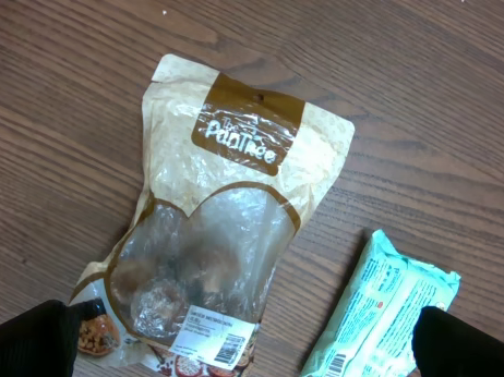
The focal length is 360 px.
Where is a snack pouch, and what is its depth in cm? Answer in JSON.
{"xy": [247, 147], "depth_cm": 25.2}
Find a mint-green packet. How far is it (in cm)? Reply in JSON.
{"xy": [361, 361], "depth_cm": 26.3}
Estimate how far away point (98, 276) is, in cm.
23.4
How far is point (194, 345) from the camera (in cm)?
23.4
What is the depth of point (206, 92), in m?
0.249
